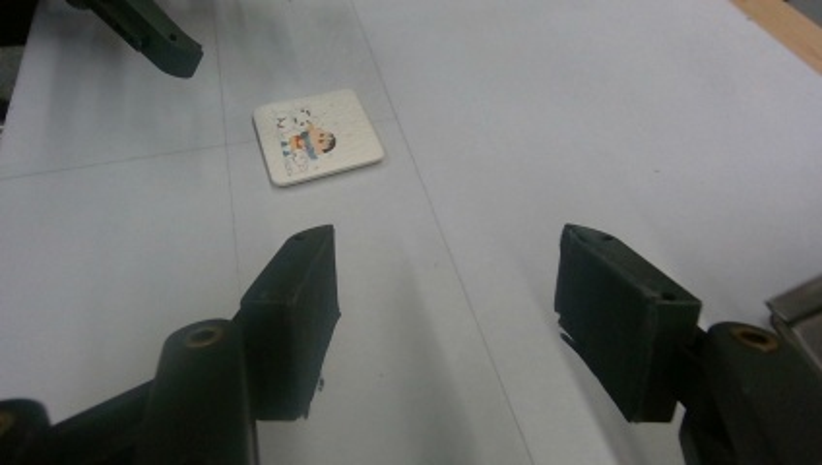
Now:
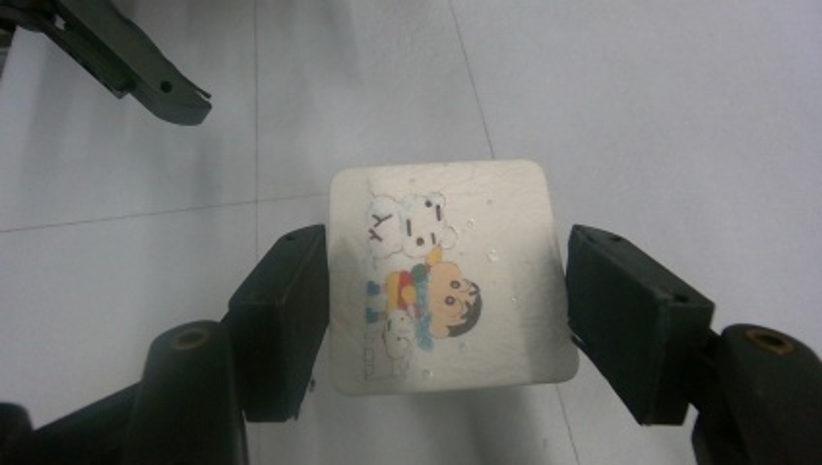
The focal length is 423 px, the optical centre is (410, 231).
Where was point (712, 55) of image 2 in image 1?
[539, 44]
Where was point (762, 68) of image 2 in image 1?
[571, 51]
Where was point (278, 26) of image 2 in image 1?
[232, 37]
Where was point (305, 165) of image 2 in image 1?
[260, 121]
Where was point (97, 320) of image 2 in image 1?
[110, 224]
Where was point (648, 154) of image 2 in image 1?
[499, 102]
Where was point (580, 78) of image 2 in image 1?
[452, 61]
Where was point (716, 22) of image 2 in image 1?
[541, 26]
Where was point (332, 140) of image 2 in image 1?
[278, 105]
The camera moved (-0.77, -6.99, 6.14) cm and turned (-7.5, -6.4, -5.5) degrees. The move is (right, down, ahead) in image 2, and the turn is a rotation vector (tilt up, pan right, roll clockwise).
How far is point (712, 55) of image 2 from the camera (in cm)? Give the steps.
Same point in image 1: (539, 44)
Lens distortion: small
Without the rotation = (539, 44) rotated by (7.5, 6.4, 5.5) degrees = (627, -20)
Disparity in x = 627 - 712 = -85 px
Pixels from centre = 627 - 410 = 217 px
Depth = (focal length × move right - pixels from centre × move ahead) / disparity = (423 × (-0.77) - 217 × 6.14) / (-85) = (-325.71 - 1332.38) / (-85) = -1658.09 / (-85) = 19.5 cm
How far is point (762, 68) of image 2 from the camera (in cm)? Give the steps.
Same point in image 1: (571, 51)
Lens distortion: small
Without the rotation = (571, 51) rotated by (7.5, 6.4, 5.5) degrees = (663, -10)
Disparity in x = 663 - 762 = -99 px
Pixels from centre = 663 - 410 = 253 px
Depth = (focal length × move right - pixels from centre × move ahead) / disparity = (423 × (-0.77) - 253 × 6.14) / (-99) = (-325.71 - 1553.42) / (-99) = -1879.13 / (-99) = 19.0 cm
